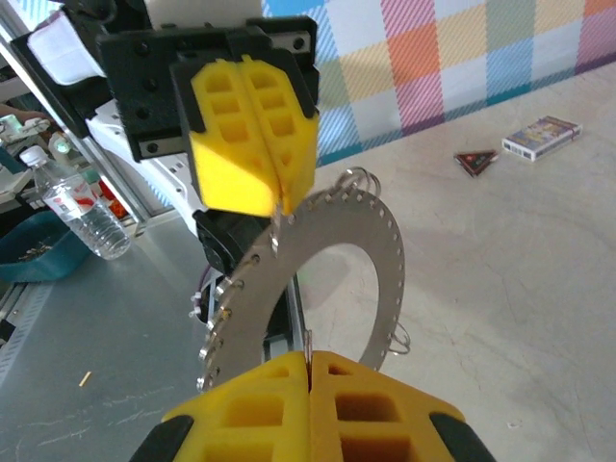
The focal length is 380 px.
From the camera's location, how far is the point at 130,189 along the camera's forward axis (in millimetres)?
751

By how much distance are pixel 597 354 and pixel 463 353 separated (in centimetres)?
11.2

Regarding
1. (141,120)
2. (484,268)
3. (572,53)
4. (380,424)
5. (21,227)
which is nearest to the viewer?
(380,424)

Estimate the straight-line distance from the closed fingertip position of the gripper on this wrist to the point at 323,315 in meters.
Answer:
0.380

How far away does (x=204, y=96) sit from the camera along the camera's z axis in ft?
0.461

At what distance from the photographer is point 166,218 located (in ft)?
2.497

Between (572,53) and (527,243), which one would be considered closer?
(527,243)

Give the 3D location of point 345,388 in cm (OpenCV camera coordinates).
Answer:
(0.8, 3.0, 7.2)

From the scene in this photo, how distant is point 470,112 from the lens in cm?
75.9

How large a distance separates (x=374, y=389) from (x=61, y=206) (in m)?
0.694

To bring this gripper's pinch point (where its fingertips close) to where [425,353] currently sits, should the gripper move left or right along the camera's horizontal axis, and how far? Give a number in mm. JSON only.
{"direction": "right", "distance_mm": 125}

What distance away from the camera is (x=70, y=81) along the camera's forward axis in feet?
1.331

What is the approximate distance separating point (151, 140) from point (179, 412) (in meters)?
0.155

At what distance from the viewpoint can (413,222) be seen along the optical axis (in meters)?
0.535

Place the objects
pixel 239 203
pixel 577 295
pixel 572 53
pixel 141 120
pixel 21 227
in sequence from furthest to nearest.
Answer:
1. pixel 21 227
2. pixel 572 53
3. pixel 577 295
4. pixel 141 120
5. pixel 239 203

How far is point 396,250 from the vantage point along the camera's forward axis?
217 millimetres

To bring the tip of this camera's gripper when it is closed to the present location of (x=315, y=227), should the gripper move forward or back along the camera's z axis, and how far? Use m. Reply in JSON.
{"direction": "forward", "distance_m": 0.071}

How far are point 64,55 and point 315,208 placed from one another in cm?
35.6

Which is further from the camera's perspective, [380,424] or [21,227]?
[21,227]

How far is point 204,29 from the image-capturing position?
0.544ft

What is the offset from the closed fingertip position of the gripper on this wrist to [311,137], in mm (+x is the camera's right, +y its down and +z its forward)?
(1, -71, 50)

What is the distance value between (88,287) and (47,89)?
14.51 inches

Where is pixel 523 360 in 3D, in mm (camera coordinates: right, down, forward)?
(208, 121, 354)

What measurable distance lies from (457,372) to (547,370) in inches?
3.03

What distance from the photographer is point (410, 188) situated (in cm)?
59.3

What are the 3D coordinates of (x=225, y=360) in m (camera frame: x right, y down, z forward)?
(-0.031, 0.050, 0.148)

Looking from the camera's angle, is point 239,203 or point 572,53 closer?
point 239,203
